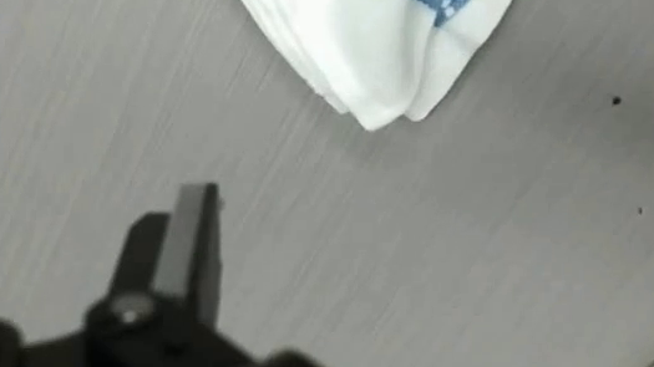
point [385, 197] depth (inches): 18.7
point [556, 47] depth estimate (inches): 17.1
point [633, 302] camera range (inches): 20.8
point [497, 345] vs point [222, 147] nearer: point [222, 147]
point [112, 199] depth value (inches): 18.2
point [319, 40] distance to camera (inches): 16.6
